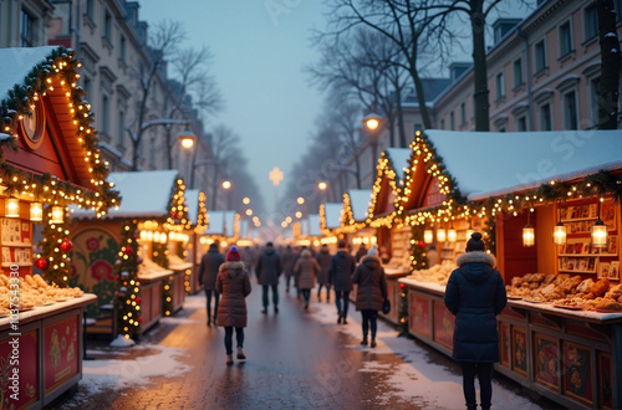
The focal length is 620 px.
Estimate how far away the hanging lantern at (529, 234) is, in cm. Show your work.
Edges: (528, 224), (528, 247)
Real size ≈ 33.7 cm
Size in the image = 247 - 224 = 23 px
Depth = focal length * real size / size in the image = 620 * 33.7 / 23 = 908.4 cm
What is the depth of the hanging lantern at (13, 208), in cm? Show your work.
Edges: (12, 197), (12, 217)
Real size ≈ 25.5 cm
Size in the image = 217 - 197 = 20 px
Depth = focal length * real size / size in the image = 620 * 25.5 / 20 = 790.5 cm
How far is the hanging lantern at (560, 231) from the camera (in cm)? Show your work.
Edges: (559, 221), (559, 245)
Real size ≈ 31.3 cm
Size in the image = 245 - 221 = 24 px
Depth = focal length * real size / size in the image = 620 * 31.3 / 24 = 808.6 cm
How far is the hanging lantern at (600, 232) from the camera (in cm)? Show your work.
Edges: (599, 218), (598, 247)
Real size ≈ 32.3 cm
Size in the image = sqrt((599 - 598)^2 + (247 - 218)^2) = 29 px
Depth = focal length * real size / size in the image = 620 * 32.3 / 29 = 690.6 cm
